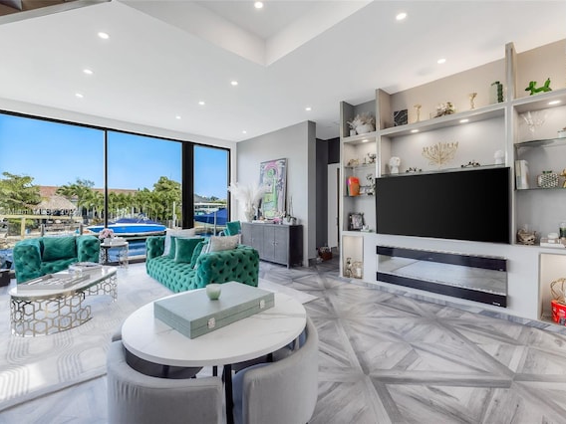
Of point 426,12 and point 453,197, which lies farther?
point 453,197

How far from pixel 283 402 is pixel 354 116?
457 centimetres

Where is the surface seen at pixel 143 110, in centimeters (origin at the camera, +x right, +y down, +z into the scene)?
(-262, -190, 488)

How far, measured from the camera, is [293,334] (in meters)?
1.30

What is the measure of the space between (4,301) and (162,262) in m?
1.96

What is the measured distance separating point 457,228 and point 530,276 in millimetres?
808

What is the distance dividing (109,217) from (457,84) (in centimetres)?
646

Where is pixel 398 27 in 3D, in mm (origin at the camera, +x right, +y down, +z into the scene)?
(1136, -1838, 2714)

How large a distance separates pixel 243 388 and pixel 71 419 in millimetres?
1268

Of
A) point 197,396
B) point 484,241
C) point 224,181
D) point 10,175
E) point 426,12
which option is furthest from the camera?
point 224,181

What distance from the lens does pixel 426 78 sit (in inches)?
151

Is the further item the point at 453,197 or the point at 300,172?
the point at 300,172

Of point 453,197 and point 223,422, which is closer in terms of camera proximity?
point 223,422

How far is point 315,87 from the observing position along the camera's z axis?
4.01 m

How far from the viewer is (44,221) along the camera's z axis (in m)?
4.68

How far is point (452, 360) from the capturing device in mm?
2227

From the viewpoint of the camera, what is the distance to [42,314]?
9.49ft

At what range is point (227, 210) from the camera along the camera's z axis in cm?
732

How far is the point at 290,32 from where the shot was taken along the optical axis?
120 inches

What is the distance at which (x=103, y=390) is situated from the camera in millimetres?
1734

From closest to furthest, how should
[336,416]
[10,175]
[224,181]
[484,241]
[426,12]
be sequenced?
[336,416], [426,12], [484,241], [10,175], [224,181]

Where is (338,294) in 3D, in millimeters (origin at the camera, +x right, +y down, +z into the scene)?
(778, 1173, 3849)

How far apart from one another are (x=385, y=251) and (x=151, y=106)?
15.3ft
